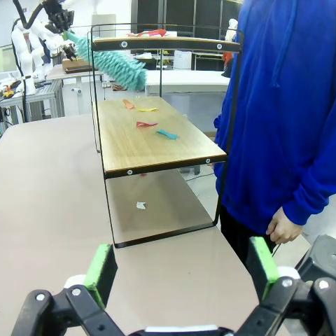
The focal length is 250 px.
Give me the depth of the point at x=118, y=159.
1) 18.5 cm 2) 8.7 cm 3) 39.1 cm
3) 39.1 cm
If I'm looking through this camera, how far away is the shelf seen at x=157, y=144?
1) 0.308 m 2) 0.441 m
2) 0.441 m
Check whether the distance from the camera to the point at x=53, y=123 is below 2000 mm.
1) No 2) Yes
2) Yes
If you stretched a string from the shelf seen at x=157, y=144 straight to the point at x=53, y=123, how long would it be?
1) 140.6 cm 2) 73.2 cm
2) 73.2 cm
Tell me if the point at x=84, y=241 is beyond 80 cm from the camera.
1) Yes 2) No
2) No
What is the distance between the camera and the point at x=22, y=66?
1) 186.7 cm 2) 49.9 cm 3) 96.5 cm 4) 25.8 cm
1) 186.7 cm
